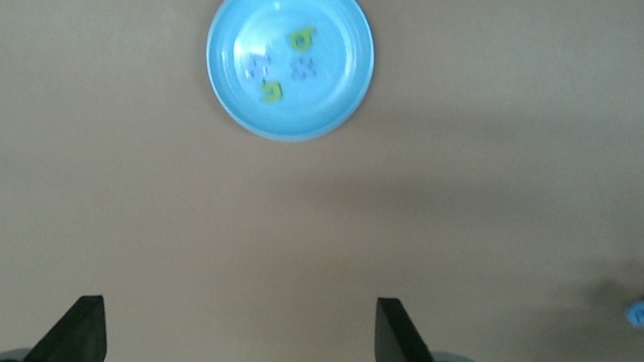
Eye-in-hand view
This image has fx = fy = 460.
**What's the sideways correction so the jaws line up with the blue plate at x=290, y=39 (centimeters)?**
right by 3.6

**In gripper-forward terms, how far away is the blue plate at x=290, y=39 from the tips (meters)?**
0.412

